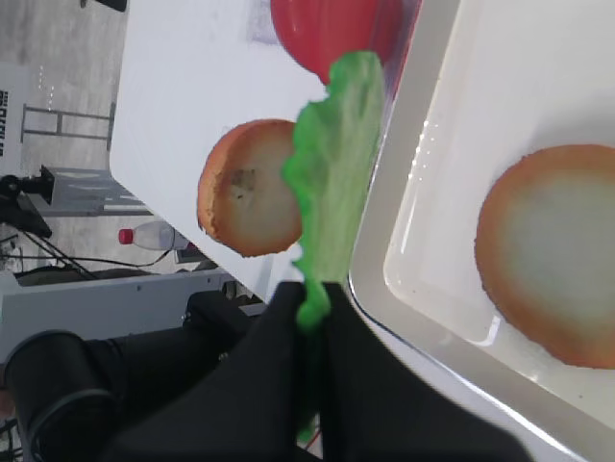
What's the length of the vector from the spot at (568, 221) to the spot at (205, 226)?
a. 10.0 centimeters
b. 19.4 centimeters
b
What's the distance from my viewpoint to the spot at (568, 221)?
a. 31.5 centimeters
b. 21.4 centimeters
b
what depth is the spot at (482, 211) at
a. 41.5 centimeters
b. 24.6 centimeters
b
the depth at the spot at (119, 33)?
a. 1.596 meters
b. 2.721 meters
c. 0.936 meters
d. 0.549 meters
b
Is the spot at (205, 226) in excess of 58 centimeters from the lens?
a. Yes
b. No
b
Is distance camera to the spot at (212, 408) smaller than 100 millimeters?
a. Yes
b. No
a
